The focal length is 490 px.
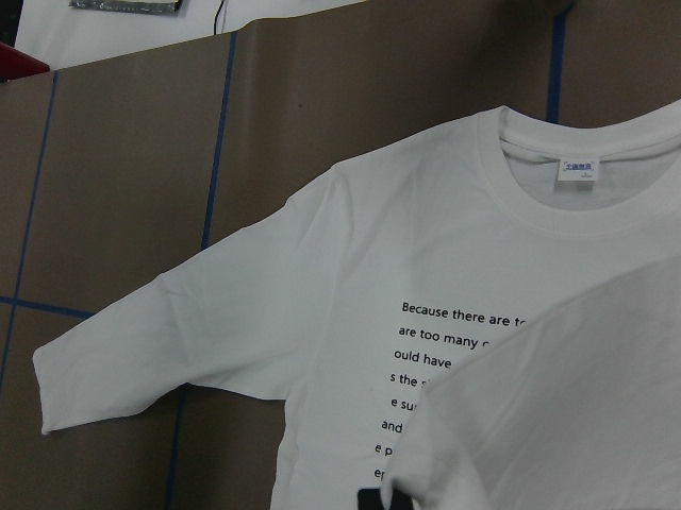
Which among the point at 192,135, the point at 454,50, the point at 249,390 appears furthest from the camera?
the point at 192,135

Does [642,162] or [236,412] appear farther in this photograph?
[236,412]

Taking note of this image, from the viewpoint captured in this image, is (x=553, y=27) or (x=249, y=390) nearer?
(x=553, y=27)

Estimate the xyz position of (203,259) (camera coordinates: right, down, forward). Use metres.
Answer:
(-0.163, 0.008, 0.582)

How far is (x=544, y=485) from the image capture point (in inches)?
11.17

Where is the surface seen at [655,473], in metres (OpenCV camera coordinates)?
(0.192, 0.135, 0.299)

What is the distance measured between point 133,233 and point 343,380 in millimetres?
362

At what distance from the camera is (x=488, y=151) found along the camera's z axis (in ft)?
1.454

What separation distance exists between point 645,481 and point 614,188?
0.704ft

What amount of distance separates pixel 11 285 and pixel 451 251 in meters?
0.697

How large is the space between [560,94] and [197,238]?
0.419m

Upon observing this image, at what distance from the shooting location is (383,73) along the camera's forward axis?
1.667ft

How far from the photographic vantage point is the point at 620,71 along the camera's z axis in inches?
15.86

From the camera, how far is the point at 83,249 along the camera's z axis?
69.6 centimetres

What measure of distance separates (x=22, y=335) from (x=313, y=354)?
0.506 meters

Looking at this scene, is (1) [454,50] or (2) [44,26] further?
(2) [44,26]

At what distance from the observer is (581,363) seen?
28.3cm

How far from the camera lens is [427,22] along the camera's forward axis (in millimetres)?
494

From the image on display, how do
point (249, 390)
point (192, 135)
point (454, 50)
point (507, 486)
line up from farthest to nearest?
point (192, 135) → point (249, 390) → point (454, 50) → point (507, 486)

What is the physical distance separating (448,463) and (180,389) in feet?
1.511

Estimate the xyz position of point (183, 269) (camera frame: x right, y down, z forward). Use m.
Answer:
(-0.191, 0.019, 0.594)

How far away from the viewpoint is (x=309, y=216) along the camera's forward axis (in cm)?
52.4

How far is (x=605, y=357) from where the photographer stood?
28.9 cm
